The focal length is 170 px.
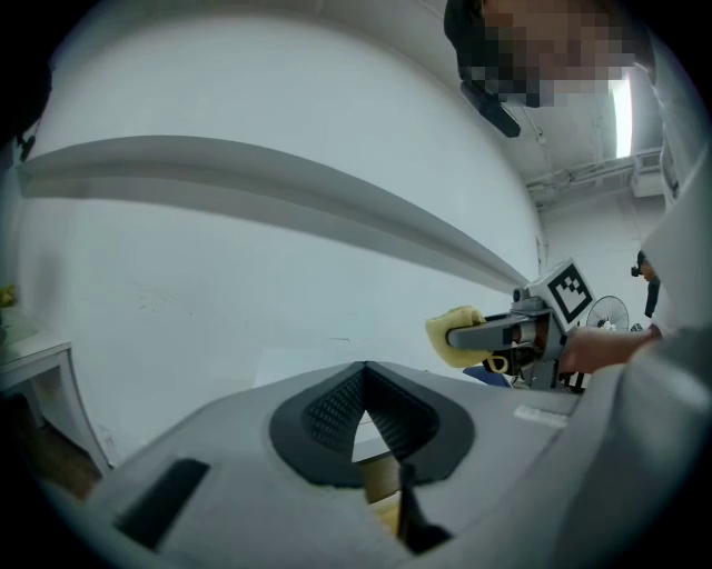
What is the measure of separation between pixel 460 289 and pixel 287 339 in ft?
3.052

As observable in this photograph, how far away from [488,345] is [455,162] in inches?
40.80

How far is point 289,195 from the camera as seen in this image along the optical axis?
1.707 feet

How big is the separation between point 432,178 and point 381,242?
0.385 m

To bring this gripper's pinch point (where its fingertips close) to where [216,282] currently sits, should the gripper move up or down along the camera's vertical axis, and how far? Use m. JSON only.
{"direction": "up", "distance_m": 0.052}

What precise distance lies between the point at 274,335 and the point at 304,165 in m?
0.539

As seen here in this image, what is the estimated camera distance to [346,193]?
0.569 metres

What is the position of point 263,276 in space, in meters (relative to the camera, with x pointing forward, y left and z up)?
(0.481, 0.297, 0.020)

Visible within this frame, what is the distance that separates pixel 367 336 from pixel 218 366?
52.6 cm

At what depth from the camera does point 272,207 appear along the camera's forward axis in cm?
49.5

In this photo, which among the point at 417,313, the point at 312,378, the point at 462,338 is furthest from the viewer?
the point at 417,313

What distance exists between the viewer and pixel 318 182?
1.695 ft

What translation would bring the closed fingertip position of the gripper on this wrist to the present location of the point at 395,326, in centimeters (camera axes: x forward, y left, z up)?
(57.6, -14.8, -13.2)

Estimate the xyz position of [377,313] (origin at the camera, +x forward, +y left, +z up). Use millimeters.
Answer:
(651, -75, -125)

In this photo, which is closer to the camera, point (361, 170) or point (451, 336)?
point (451, 336)

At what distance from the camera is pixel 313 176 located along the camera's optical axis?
486mm

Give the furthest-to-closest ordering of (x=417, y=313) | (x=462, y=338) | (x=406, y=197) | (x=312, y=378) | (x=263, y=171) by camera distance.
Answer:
(x=417, y=313) → (x=406, y=197) → (x=263, y=171) → (x=462, y=338) → (x=312, y=378)

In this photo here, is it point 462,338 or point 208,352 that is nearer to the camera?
point 462,338

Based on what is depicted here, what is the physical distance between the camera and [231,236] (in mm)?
441

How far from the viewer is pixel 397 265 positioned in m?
0.703

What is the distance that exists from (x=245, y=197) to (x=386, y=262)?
1.878ft

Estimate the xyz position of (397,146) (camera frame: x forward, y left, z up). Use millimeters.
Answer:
(567, -160, 560)

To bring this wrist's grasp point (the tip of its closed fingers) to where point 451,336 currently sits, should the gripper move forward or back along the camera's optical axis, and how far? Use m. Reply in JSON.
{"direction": "forward", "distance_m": 0.082}

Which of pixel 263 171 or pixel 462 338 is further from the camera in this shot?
pixel 263 171

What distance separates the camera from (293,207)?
52.5 cm

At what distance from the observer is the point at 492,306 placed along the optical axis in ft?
3.630

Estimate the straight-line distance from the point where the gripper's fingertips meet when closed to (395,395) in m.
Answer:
0.035
